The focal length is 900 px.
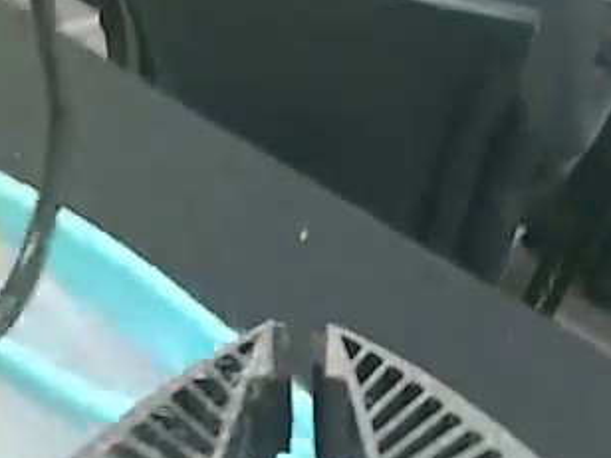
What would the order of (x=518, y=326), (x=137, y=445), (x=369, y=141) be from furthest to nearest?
(x=369, y=141) > (x=518, y=326) > (x=137, y=445)

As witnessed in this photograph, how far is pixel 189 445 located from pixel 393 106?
0.62 metres

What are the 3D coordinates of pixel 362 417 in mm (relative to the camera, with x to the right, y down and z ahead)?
(7, 23, 112)

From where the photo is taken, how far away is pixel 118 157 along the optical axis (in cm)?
53.6

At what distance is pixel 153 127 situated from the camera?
56.6 cm

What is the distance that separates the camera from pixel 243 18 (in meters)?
0.69

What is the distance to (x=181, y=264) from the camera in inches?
18.77

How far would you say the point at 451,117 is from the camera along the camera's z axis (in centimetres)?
70.8

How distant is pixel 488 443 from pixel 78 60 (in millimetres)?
550

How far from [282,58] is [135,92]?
6.07 inches

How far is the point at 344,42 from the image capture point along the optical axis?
2.197 feet

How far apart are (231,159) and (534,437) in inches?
9.62

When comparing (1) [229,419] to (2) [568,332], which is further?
(2) [568,332]

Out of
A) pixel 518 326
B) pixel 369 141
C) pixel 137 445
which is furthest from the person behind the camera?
pixel 369 141

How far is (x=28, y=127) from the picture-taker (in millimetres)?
546

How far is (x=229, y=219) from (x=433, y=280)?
0.395 feet

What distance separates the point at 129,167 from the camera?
20.87 inches

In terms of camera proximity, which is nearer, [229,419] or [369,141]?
[229,419]

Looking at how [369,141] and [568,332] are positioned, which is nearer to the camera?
[568,332]

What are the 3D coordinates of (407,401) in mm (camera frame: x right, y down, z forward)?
(13, 22, 115)

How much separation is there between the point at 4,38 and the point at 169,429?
0.56 meters

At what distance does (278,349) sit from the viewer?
132 mm

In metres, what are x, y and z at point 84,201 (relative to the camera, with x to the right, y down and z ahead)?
(-0.121, -0.015, 0.501)
